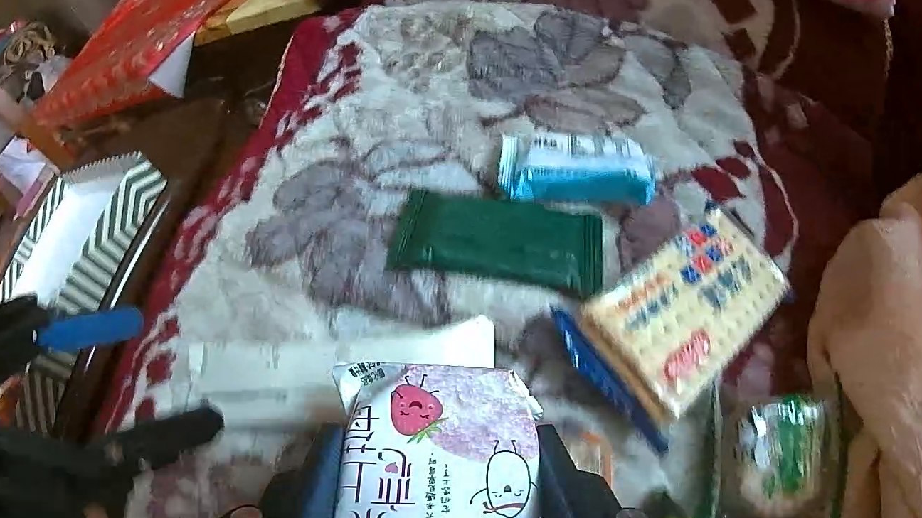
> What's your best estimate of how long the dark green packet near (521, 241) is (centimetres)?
9.8 centimetres
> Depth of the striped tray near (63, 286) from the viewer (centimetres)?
22.4 centimetres
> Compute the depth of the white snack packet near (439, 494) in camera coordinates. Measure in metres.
0.095 metres
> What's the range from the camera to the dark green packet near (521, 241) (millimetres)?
191 millimetres
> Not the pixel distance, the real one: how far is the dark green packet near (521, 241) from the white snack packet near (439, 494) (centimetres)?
12.8 centimetres
